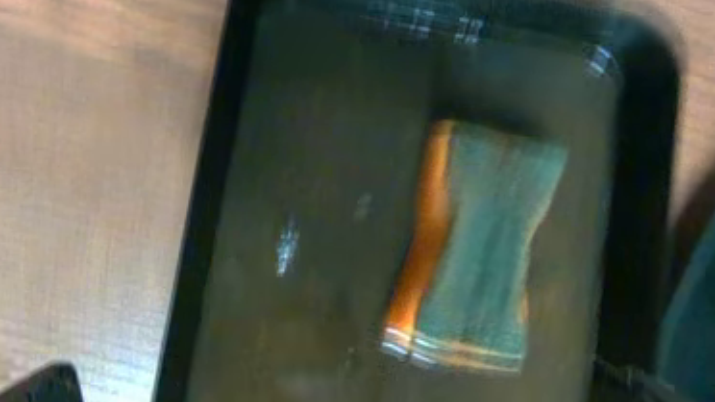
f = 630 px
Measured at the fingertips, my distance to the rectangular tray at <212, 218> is 0.175 metres.
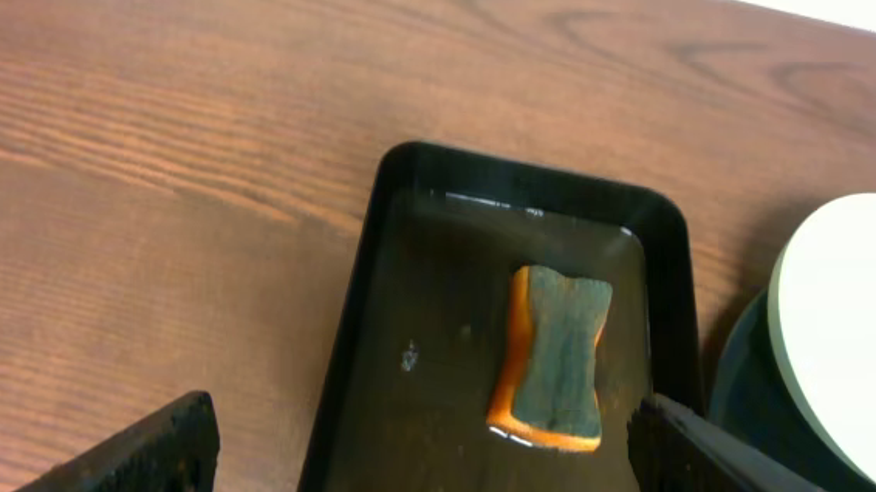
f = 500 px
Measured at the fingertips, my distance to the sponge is 0.180 metres.
